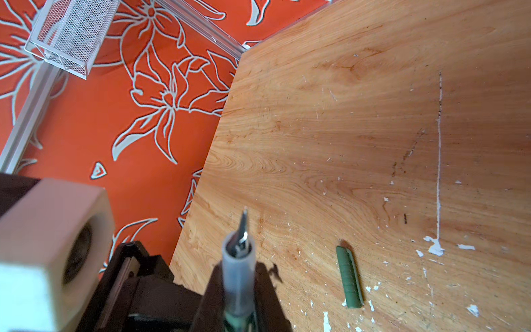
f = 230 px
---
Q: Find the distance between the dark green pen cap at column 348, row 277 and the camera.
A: 0.268 m.
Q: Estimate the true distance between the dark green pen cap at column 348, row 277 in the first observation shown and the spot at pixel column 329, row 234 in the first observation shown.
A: I get 0.053 m.
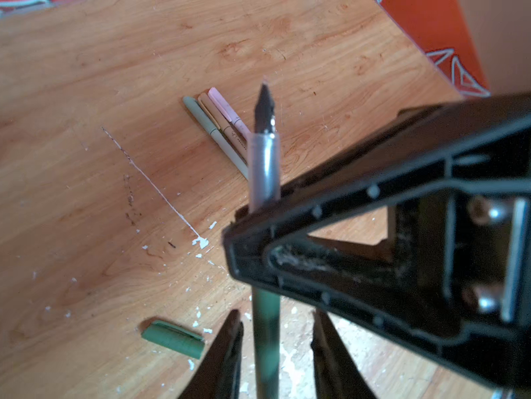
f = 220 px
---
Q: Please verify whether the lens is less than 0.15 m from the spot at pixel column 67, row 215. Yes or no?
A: No.
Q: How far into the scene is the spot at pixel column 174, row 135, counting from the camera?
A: Somewhere near 0.284 m.
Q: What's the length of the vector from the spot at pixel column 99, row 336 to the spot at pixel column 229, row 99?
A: Roughly 0.288 m in a straight line.
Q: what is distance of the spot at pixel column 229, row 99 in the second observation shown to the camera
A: Its depth is about 0.316 m.
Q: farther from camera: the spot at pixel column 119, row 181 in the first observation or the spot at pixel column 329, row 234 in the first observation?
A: The spot at pixel column 119, row 181 in the first observation is farther.
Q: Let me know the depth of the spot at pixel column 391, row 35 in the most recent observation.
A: The camera is 0.438 m from the spot at pixel column 391, row 35 in the most recent observation.
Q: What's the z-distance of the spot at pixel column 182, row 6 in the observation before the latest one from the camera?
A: Somewhere near 0.598 m.
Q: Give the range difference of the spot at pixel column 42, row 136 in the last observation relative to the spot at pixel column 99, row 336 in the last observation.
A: Around 0.039 m, I think.
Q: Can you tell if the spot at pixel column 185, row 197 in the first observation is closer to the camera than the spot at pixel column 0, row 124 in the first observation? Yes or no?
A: No.
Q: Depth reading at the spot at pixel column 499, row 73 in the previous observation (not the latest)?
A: Close to 0.230 m.
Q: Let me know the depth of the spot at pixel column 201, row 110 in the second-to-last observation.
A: Maybe 0.693 m.
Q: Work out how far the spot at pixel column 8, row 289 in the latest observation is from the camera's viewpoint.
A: 0.212 m.
